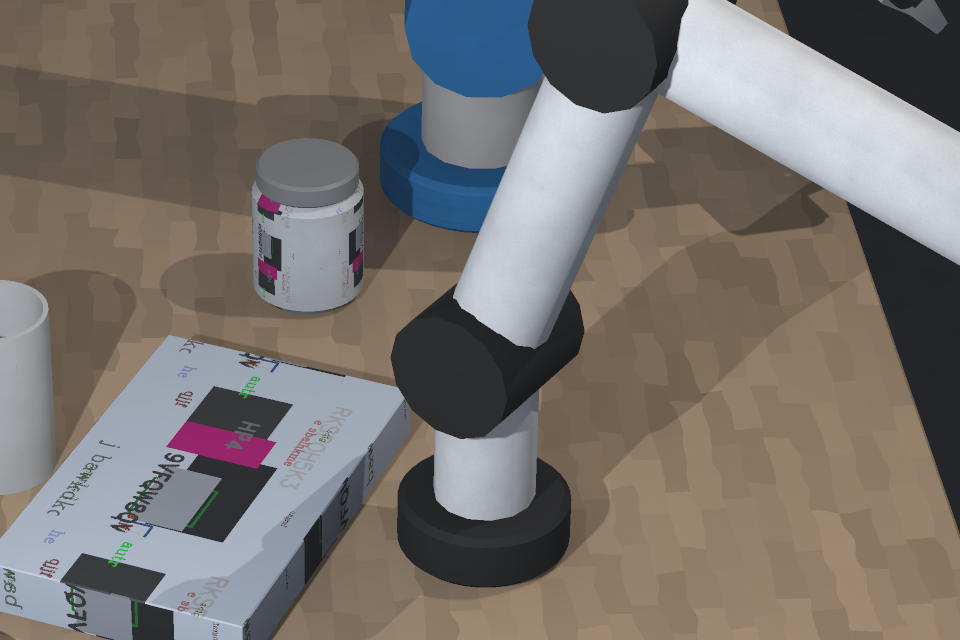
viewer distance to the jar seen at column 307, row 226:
2.3 m
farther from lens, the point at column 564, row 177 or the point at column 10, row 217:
The point at column 10, row 217
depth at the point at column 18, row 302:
2.1 m
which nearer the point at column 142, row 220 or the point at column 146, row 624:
The point at column 146, row 624
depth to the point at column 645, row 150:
2.5 m
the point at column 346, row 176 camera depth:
2.3 m
